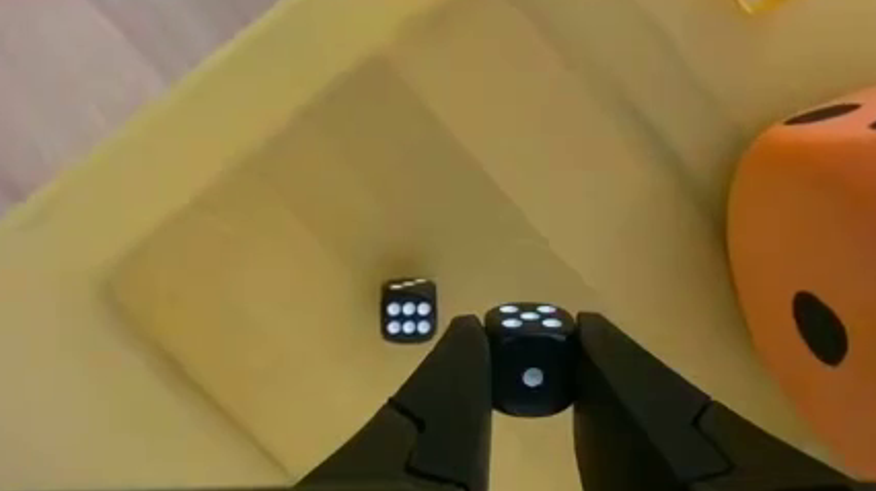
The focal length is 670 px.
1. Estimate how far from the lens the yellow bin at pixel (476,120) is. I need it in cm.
about 17.3 centimeters
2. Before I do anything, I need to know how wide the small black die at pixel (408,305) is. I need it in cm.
about 1.4 centimeters
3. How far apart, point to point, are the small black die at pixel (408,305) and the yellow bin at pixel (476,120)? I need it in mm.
about 50 millimeters
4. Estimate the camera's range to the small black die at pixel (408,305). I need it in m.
about 0.168 meters
